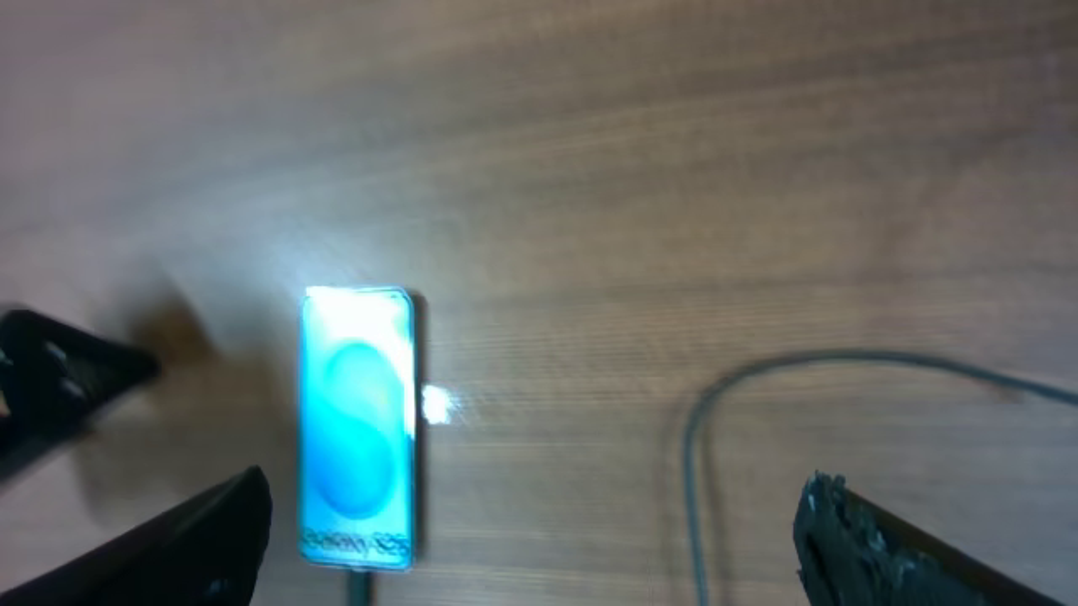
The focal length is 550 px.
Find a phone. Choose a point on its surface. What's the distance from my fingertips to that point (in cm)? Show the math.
Where the fingertips would meet: at (532, 502), depth ≈ 9.5 cm
Phone: at (357, 342), depth ≈ 30.3 cm
Forward = object depth - fingertip depth = 30.3 - 9.5 = 20.8 cm
Right of the fingertips ≈ -9.7 cm
Down from the fingertips ≈ -1.2 cm
Distance = √(forward² + right² + down²) = √(20.8² + (-9.7)² + (-1.2)²) = 23.0 cm
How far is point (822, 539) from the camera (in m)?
0.09
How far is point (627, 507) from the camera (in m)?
0.26
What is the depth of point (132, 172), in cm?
36.9
